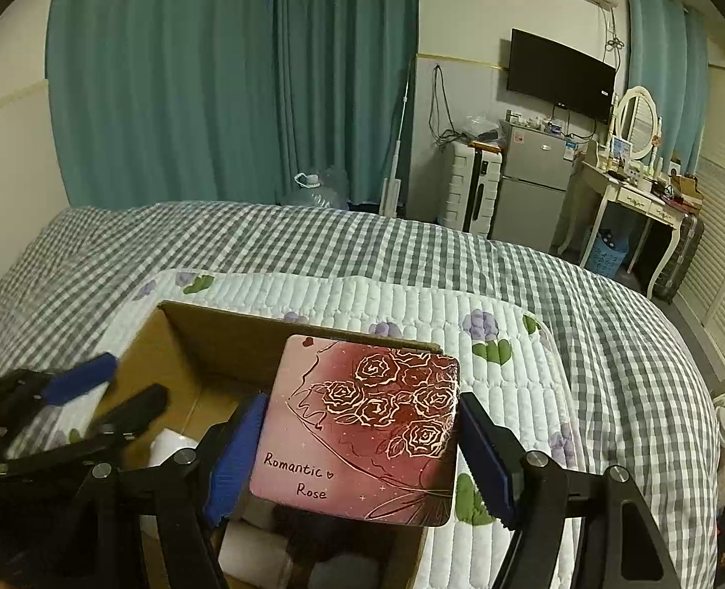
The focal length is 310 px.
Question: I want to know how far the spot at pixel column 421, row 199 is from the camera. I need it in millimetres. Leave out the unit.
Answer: 2058

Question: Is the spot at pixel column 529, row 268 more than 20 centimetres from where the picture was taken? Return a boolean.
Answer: true

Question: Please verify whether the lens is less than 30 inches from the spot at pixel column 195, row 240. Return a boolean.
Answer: true

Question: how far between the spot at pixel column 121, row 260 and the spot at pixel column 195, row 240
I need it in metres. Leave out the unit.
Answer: 0.138

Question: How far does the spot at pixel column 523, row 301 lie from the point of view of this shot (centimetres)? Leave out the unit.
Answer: 36.5

